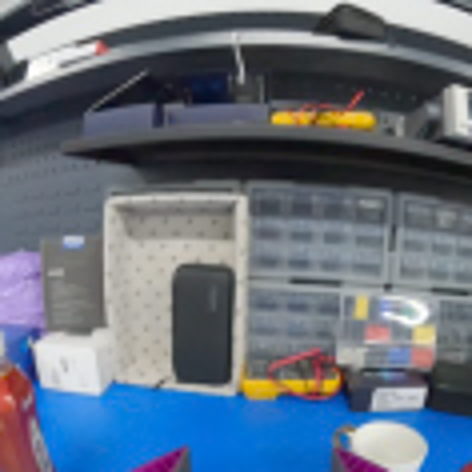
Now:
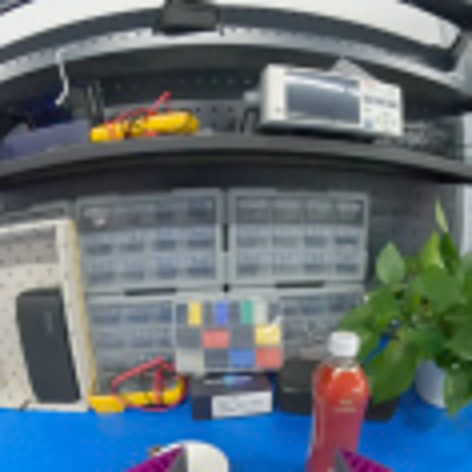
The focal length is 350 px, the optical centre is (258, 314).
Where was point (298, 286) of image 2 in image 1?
[449, 292]
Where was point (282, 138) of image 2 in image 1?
[456, 150]
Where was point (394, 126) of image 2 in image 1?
out of view
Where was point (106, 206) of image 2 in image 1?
[280, 191]
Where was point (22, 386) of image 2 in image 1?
[155, 364]
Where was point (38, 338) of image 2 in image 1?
[196, 313]
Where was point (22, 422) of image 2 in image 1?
[153, 401]
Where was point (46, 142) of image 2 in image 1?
[219, 119]
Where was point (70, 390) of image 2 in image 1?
[220, 371]
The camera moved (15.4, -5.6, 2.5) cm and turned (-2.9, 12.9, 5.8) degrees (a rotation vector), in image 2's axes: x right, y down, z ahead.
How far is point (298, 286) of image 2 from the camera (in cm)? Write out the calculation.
Same point in image 1: (449, 292)
Lens distortion: too large to triangulate
Depth ≈ 68.7 cm
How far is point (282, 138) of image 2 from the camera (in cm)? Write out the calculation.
Same point in image 1: (456, 150)
Lens distortion: too large to triangulate
Depth ≈ 45.7 cm
